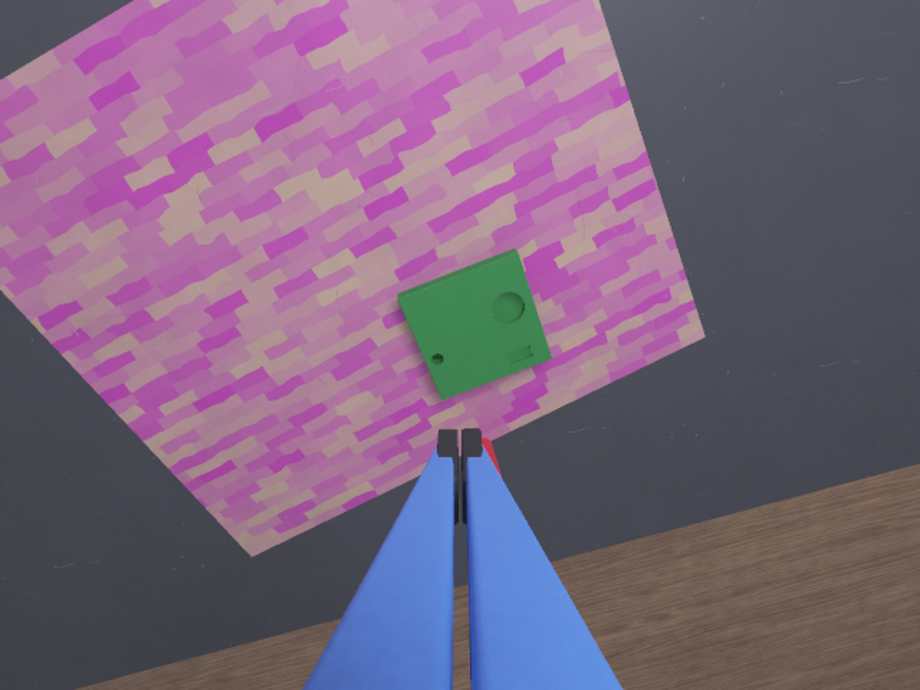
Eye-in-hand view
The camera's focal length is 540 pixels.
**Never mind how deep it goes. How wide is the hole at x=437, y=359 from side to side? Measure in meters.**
0.009 m

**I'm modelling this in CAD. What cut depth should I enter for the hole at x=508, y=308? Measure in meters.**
0.006 m

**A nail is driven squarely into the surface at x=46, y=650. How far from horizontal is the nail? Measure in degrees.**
90°

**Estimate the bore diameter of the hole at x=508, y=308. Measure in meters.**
0.026 m

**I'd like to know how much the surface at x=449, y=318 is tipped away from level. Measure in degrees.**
0°

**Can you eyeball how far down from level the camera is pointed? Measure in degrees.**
65°

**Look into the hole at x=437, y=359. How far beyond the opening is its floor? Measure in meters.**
0.009 m

